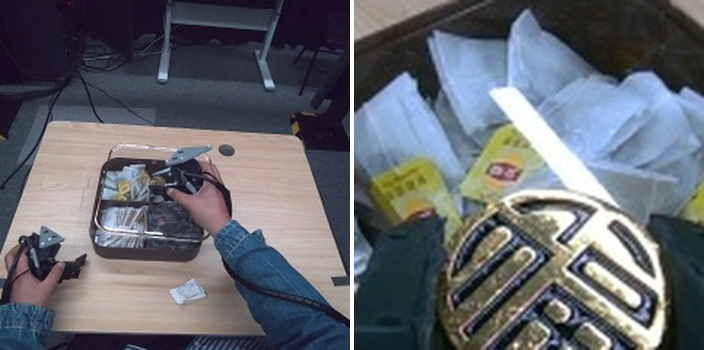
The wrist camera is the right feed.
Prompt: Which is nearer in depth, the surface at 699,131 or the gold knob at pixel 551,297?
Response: gold knob at pixel 551,297

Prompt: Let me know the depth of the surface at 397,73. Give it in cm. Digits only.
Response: 23.7

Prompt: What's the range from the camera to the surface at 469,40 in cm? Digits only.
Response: 24.8

